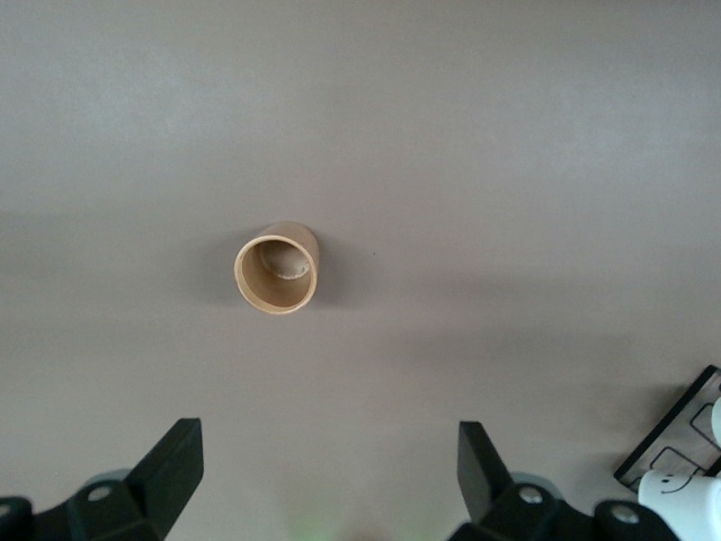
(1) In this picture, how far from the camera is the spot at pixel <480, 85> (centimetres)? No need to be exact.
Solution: 51 centimetres
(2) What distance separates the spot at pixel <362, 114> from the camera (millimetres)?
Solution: 513 millimetres
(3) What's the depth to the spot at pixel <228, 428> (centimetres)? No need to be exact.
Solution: 60 centimetres
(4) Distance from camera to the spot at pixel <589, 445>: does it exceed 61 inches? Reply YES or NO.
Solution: NO
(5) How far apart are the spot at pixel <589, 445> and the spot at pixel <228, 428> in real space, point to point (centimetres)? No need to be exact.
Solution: 53 centimetres
